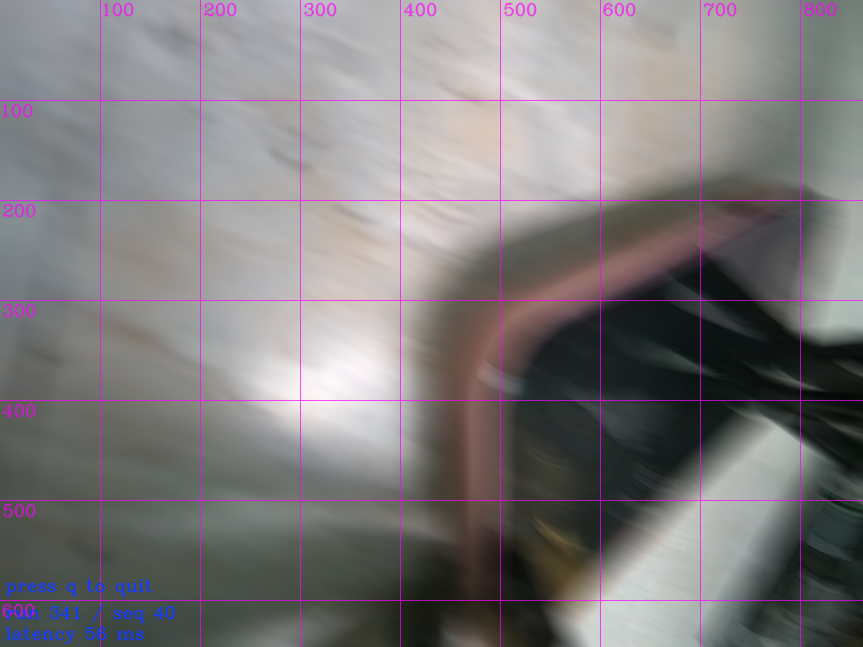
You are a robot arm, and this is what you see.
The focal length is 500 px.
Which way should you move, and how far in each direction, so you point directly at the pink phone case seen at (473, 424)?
right by 0.0 cm / up by 3.6 cm
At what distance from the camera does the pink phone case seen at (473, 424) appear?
7.8 cm
